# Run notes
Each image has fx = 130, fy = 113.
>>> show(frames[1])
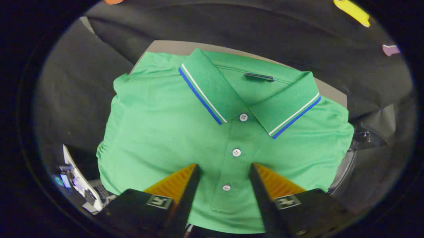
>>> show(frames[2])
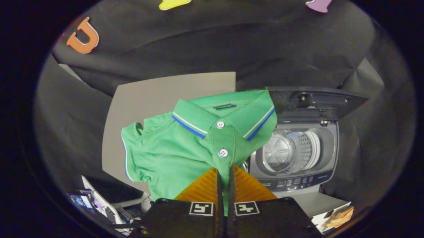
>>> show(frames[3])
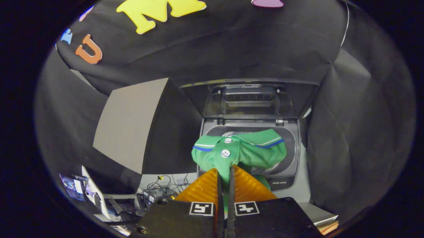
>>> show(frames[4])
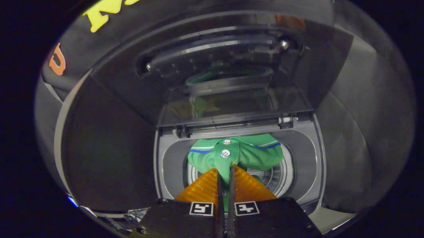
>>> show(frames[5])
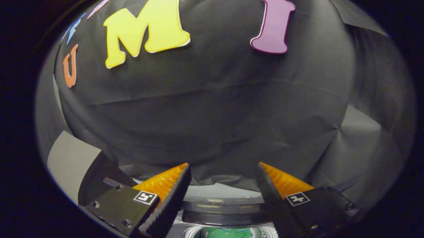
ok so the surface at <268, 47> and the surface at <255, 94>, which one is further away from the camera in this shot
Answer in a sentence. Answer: The surface at <255, 94>, it's more distant.
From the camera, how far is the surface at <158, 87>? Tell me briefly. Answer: Estimated at 16.6 in.
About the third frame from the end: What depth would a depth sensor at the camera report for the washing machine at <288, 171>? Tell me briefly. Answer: Looks like 14.8 in.
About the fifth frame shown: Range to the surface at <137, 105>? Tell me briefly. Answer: Approximately 18.4 in.
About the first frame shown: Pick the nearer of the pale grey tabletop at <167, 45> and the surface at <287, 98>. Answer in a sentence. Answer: I'd say the surface at <287, 98>.
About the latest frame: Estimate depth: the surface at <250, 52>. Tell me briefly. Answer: Depth: 13.8 in.
